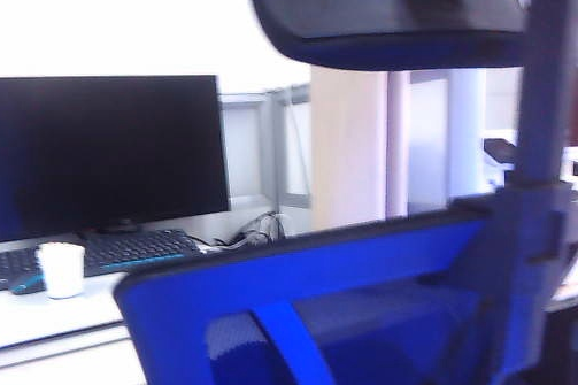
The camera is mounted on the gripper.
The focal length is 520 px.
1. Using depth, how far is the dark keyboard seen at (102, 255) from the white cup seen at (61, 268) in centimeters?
23.7
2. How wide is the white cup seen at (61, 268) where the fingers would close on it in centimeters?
7.2
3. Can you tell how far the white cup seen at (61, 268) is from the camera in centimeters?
92.4
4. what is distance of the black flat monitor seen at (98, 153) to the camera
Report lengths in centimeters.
121.5
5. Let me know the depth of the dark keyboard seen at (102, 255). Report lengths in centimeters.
115.9
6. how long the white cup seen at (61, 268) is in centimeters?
10.2
